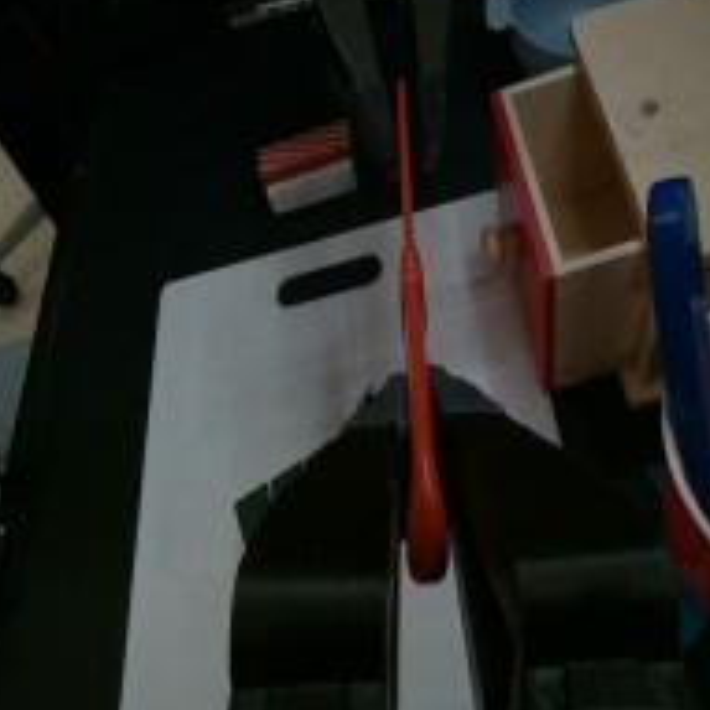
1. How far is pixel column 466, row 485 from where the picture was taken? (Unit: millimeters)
In this image, the depth of pixel column 466, row 485 is roughly 100 millimetres.
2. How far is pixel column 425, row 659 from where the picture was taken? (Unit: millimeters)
In this image, the depth of pixel column 425, row 659 is roughly 311 millimetres.
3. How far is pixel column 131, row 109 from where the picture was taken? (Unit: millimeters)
In this image, the depth of pixel column 131, row 109 is roughly 578 millimetres.
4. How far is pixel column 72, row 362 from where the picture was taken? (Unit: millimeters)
In this image, the depth of pixel column 72, row 362 is roughly 460 millimetres.
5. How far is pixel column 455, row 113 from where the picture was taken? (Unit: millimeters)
In this image, the depth of pixel column 455, row 113 is roughly 472 millimetres.
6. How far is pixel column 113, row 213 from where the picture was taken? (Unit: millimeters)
In this image, the depth of pixel column 113, row 213 is roughly 521 millimetres.
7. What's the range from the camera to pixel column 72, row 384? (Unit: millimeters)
The distance from the camera to pixel column 72, row 384 is 451 millimetres.
